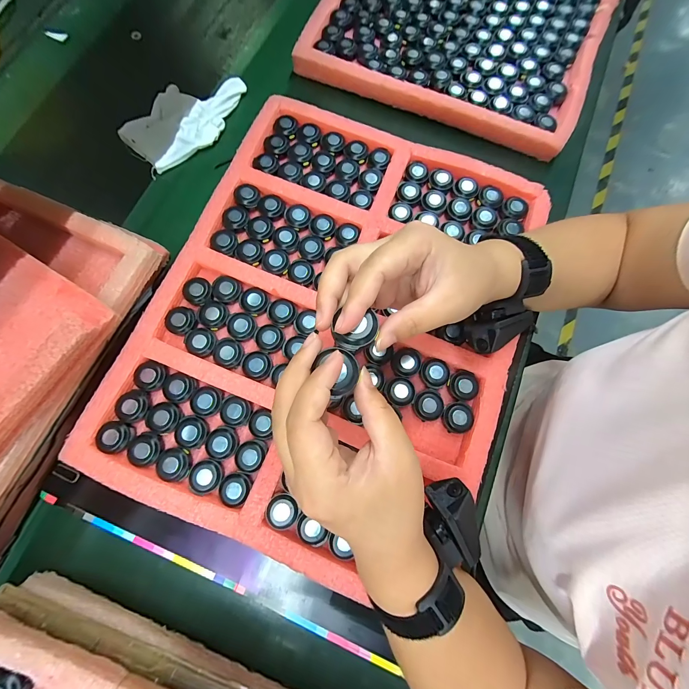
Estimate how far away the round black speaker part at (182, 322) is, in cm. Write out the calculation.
Edges: (165, 321), (196, 321)
Physical size: about 3.3 cm
Size in pixels = 196 - 165 = 31 px
Focal length: about 300 px
Distance from the camera = focal length * physical size / size in pixels = 300 * 3.3 / 31 = 31.9 cm
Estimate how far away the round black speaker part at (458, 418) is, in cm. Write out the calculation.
Edges: (442, 418), (474, 418)
Physical size: about 3.1 cm
Size in pixels = 474 - 442 = 32 px
Distance from the camera = focal length * physical size / size in pixels = 300 * 3.1 / 32 = 29.1 cm
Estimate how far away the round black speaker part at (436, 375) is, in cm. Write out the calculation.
Edges: (420, 373), (450, 373)
Physical size: about 3.0 cm
Size in pixels = 450 - 420 = 30 px
Distance from the camera = focal length * physical size / size in pixels = 300 * 3.0 / 30 = 30.0 cm
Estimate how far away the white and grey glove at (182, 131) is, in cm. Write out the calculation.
Edges: (142, 158), (237, 77)
Physical size: about 16.8 cm
Size in pixels = sqrt((237 - 142)^2 + (158 - 77)^2) = 125 px
Distance from the camera = focal length * physical size / size in pixels = 300 * 16.8 / 125 = 40.3 cm
